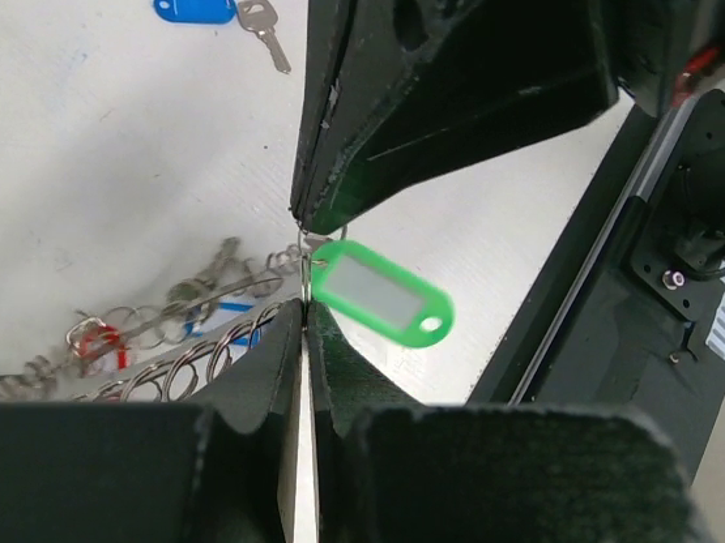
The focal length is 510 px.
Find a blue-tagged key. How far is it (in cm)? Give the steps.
Pixel: (178, 4)
Endpoints: (154, 4), (235, 8)
Size in the image = √((235 - 154)² + (8 - 4)²) = 81 px
True size ≈ 4.8 cm
Depth = focal length · true size / size in the image = 510 · 4.8 / 81 = 30.2 cm
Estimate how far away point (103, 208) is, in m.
0.270
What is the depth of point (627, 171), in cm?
39.2
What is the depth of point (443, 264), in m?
0.324
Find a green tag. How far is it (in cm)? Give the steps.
Pixel: (378, 294)
Endpoints: (364, 324), (395, 265)
Size in the image = √((395 - 364)² + (324 - 265)²) = 67 px
True size ≈ 2.0 cm
Depth = focal length · true size / size in the image = 510 · 2.0 / 67 = 15.2 cm
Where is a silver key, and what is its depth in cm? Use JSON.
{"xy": [256, 13], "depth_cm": 31.9}
